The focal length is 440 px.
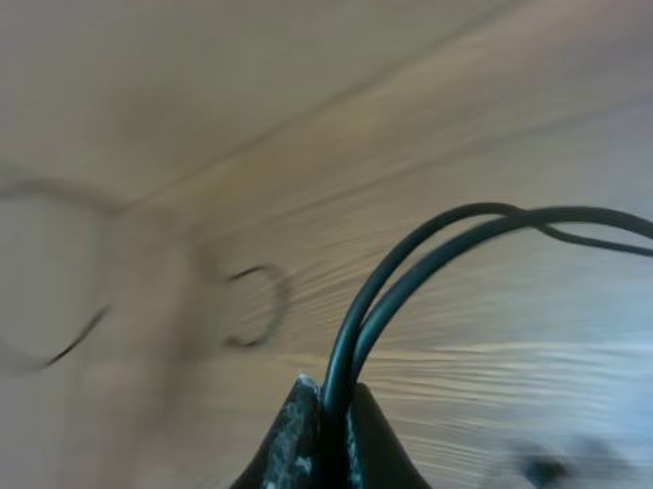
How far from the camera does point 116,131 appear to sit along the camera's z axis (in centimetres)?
79.8

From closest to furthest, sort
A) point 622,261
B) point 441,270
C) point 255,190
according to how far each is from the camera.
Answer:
point 622,261 < point 441,270 < point 255,190

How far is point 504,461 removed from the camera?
0.374 m

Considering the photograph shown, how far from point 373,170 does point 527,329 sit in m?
0.276

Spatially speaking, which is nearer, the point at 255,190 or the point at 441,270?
the point at 441,270

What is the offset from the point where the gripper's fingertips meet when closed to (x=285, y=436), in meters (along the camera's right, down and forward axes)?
(-0.010, -0.005, -0.026)

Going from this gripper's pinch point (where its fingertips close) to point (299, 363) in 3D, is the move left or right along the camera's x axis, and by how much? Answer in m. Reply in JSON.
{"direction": "left", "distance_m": 0.036}

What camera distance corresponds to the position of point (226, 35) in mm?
571

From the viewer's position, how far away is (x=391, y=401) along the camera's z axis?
463 mm

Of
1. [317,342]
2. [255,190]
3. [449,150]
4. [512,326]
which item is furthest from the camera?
[255,190]

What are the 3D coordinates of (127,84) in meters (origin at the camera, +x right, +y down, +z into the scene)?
(-0.302, -0.243, 0.677)

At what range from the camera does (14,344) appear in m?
0.958

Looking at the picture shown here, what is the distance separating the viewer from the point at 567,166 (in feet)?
1.319

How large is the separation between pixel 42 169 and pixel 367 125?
0.760 m

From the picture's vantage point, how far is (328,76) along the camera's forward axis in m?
0.628

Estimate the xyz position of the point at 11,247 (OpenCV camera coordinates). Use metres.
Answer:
(-0.691, 0.007, 0.990)

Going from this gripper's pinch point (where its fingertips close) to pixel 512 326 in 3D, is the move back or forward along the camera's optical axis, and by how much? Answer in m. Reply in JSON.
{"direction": "forward", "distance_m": 0.304}

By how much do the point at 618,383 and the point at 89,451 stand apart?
93.6 centimetres

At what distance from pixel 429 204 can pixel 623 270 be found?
20.5cm

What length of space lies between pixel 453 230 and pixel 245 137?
18.29 inches

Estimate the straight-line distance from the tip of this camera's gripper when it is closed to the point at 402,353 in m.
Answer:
0.391

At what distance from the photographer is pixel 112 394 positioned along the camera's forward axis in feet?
2.893

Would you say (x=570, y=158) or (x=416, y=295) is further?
(x=416, y=295)

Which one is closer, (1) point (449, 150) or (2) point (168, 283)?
(1) point (449, 150)

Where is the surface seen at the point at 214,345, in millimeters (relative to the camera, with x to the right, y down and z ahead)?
(-174, 158, 697)

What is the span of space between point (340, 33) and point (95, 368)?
845 millimetres

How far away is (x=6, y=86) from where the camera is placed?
698 mm
